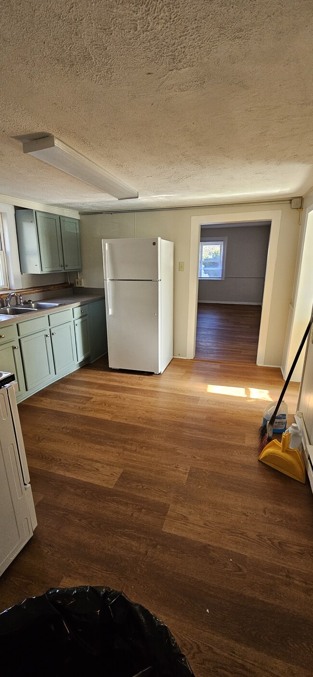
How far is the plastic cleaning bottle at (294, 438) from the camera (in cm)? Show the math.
Opposite edges: (294, 423), (298, 450)
Real size ≈ 20.4 cm
Apparent size = √((298 - 294)² + (450 - 423)²) = 27 px
Focal length ≈ 290 px
Distance from the camera = focal length × real size / apparent size = 290 × 20.4 / 27 = 219.1 cm
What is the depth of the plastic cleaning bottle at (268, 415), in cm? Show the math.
Opposite edges: (275, 402), (275, 433)
Real size ≈ 26.0 cm
Apparent size = 433 - 402 = 31 px
Distance from the camera = focal length × real size / apparent size = 290 × 26.0 / 31 = 243.2 cm
